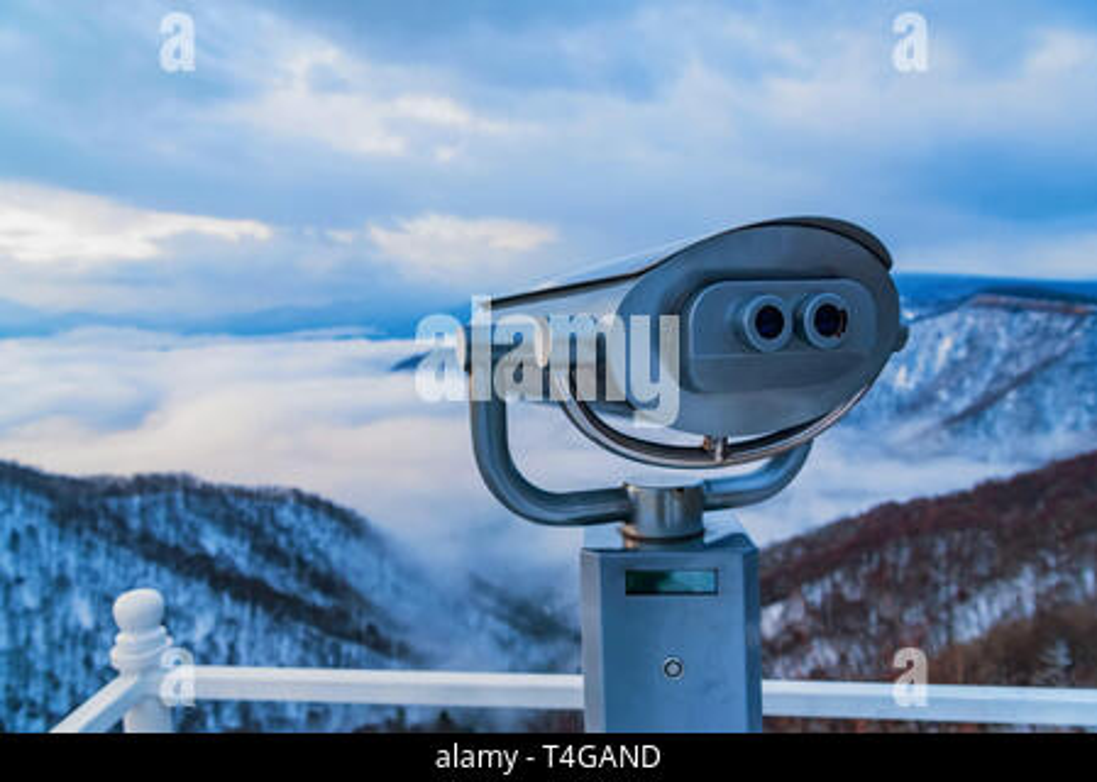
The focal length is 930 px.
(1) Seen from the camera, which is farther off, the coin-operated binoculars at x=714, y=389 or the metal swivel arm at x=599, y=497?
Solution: metal swivel arm
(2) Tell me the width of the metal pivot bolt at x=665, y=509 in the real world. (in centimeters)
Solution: 9.8
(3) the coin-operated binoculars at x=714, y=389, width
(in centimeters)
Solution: 42.5
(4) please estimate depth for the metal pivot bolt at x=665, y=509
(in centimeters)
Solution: 128.7
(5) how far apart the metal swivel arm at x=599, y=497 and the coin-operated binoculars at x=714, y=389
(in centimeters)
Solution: 31.7
